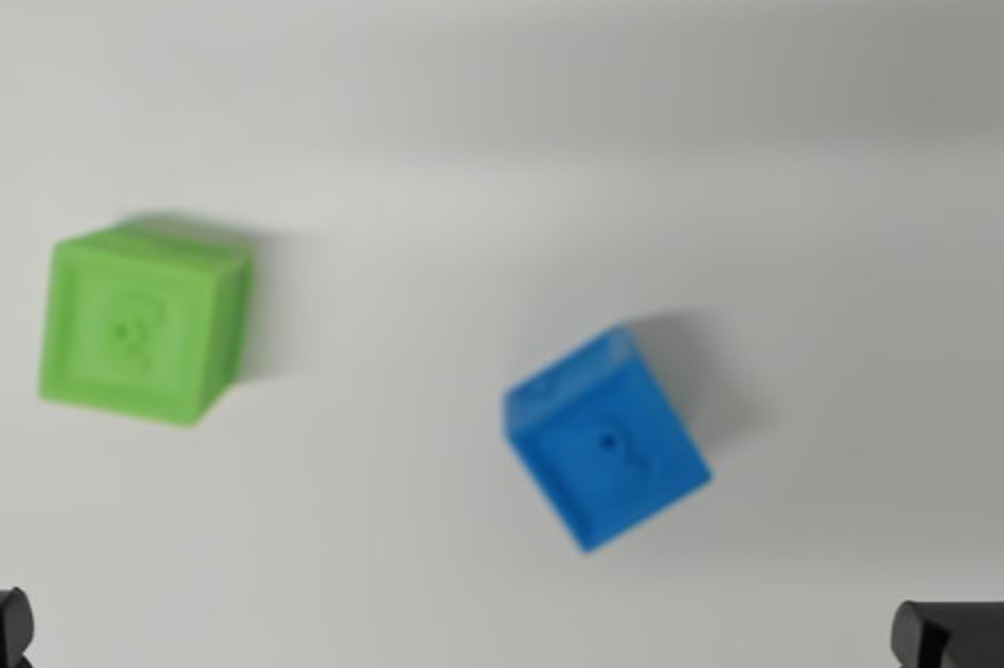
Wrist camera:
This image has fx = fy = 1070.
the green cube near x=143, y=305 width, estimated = 69 mm.
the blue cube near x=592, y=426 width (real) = 52 mm.
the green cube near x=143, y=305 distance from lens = 368 mm.
